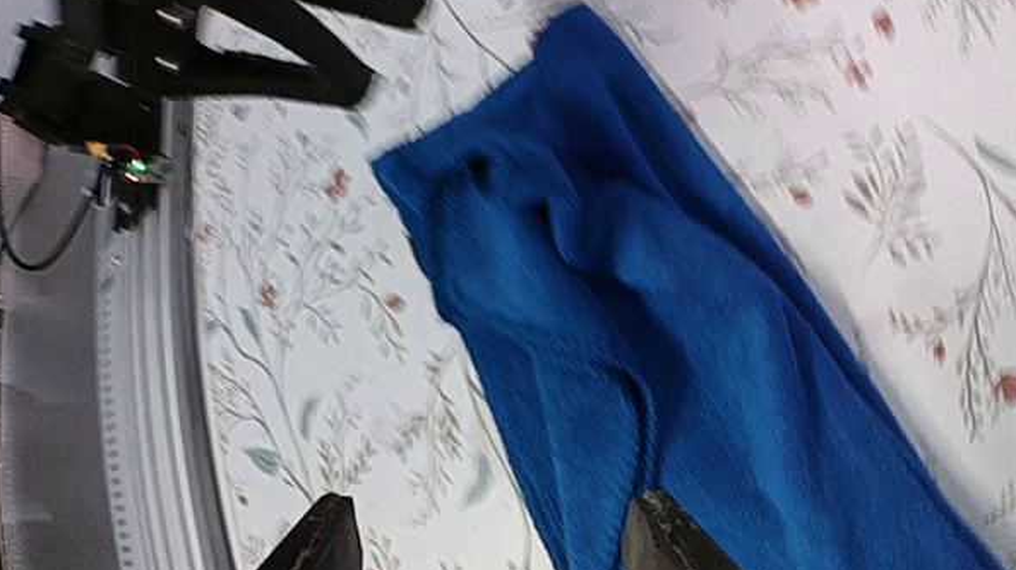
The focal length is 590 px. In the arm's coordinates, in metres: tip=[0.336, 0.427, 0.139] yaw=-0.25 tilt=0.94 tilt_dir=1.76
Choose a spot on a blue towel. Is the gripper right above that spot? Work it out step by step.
Blue towel: pixel (650, 344)
Where the gripper would land: (647, 476)
Error right in the image ≈ 0.003 m
Error up in the image ≈ 0.044 m
Image right, in the arm's axes = (cos(yaw), sin(yaw)) = (cos(-0.25), sin(-0.25)) = (0.969, -0.247)
Image up, in the arm's axes = (-sin(yaw), cos(yaw)) = (0.247, 0.969)
Move = error right × image right + error up × image up = 0.003 × (0.969, -0.247) + 0.044 × (0.247, 0.969) = (0.014, 0.042) m
Goal = tip + move = (0.336, 0.427) + (0.014, 0.042) = (0.350, 0.469) m
Length of the move = √(0.014² + 0.042²) = 0.044 m
Lined up (within 0.02 m)? 0.044 ≥ 0.02, so no
